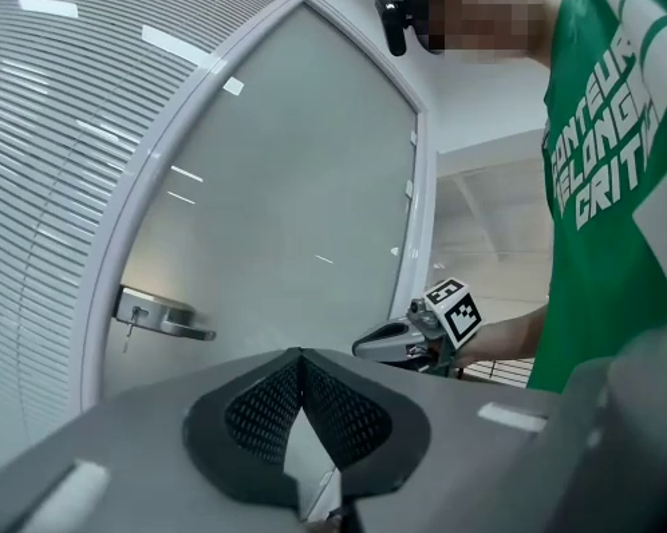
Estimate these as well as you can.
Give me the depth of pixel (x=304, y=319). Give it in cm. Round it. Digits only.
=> 56
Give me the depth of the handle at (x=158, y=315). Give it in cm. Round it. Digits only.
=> 32
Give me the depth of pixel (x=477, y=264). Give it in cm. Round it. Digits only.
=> 512
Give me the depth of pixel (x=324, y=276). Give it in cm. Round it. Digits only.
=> 60
